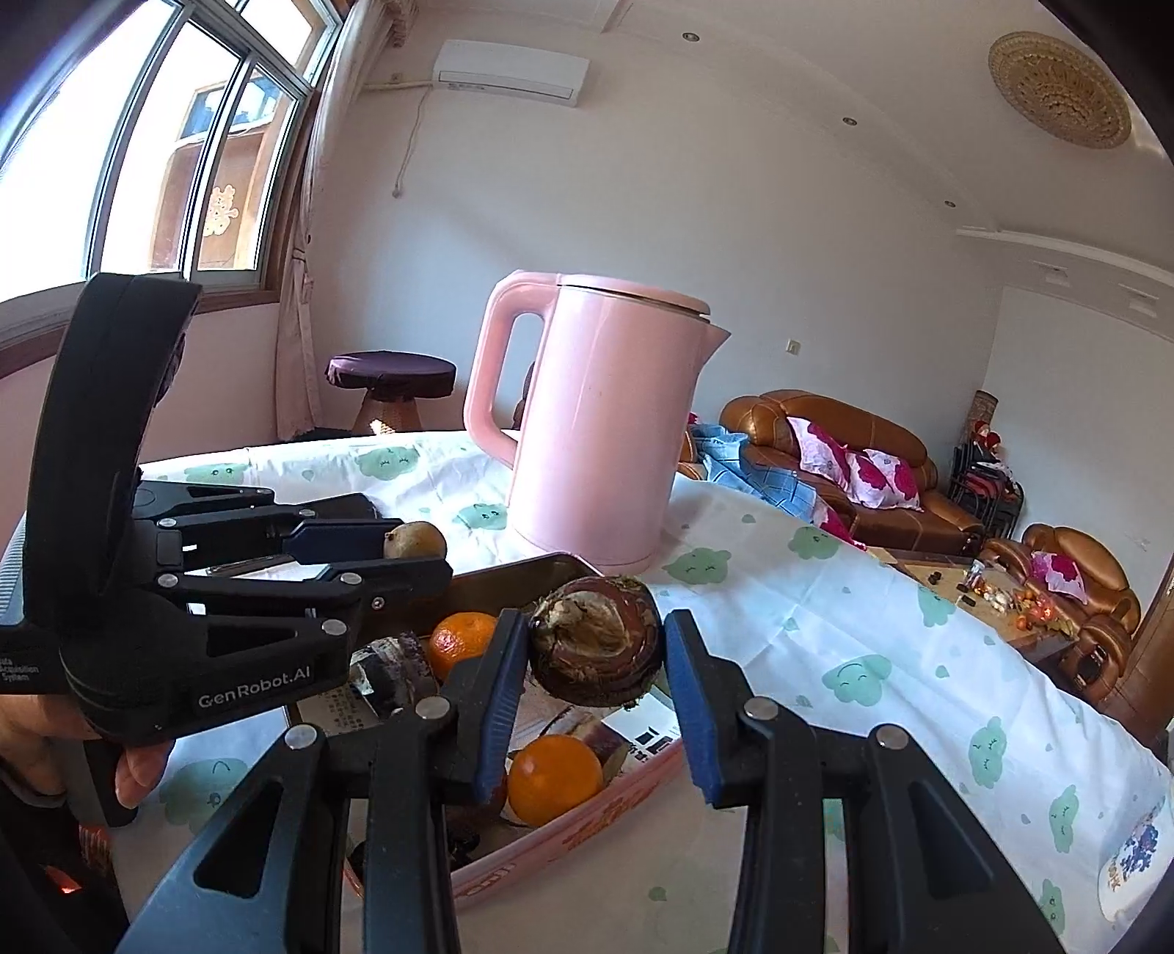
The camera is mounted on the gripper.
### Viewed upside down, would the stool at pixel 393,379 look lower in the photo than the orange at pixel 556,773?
yes

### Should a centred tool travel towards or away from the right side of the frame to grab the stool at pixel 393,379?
away from

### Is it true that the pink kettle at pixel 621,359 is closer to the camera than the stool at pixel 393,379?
yes

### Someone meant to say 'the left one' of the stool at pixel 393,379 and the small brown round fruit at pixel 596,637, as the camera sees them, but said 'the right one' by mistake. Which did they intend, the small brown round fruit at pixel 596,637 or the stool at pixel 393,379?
the stool

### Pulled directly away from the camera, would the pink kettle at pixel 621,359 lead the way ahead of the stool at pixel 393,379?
no

